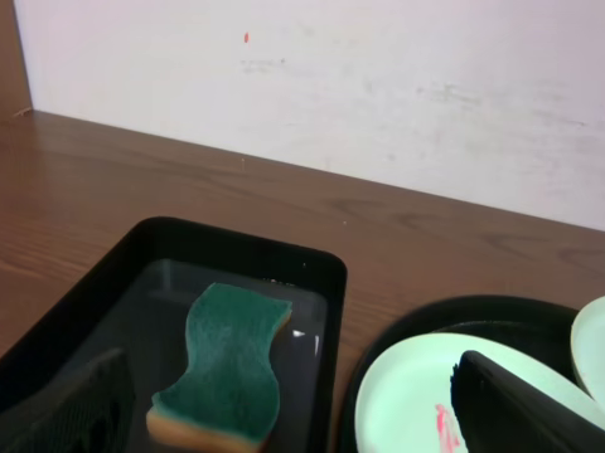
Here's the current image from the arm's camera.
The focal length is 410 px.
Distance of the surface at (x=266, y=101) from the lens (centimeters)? That's 58.0 cm.
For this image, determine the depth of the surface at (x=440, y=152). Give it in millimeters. Around 575 mm.
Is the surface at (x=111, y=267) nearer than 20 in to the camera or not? yes
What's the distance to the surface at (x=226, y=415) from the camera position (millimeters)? Estimated at 229 mm.
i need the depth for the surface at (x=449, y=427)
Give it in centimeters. 27.2 cm.
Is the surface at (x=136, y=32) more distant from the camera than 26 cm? yes
